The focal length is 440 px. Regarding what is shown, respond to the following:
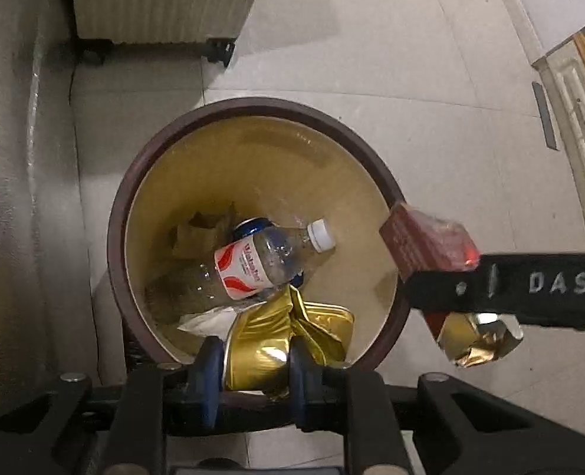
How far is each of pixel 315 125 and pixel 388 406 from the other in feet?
1.037

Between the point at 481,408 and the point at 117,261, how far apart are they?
0.875ft

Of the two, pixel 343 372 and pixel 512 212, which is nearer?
pixel 343 372

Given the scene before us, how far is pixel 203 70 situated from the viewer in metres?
0.909

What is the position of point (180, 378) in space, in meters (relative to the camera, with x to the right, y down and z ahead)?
(-0.027, 0.035, 0.102)

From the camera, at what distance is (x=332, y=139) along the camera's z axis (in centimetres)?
37.8

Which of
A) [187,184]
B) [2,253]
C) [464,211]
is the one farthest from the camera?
[464,211]

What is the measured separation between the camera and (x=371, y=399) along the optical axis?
88 mm

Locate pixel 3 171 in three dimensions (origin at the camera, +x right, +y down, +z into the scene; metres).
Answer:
(-0.245, -0.058, 0.315)

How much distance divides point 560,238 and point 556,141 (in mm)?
347

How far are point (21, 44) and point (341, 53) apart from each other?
2.751 ft

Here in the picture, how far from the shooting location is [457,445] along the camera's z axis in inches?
2.67

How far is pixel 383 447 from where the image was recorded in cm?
6.9

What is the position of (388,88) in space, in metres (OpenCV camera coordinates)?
(0.253, -0.384, 1.073)

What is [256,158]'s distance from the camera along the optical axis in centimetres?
42.3

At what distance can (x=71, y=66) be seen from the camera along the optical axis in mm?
758

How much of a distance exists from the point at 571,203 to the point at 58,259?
1445mm

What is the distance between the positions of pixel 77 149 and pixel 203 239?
0.471 metres

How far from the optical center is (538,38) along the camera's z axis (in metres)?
1.296

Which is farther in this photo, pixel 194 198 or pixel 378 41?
pixel 378 41

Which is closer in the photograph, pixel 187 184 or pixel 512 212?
pixel 187 184

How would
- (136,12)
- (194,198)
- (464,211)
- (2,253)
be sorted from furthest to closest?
(464,211)
(136,12)
(194,198)
(2,253)

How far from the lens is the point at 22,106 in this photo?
381mm
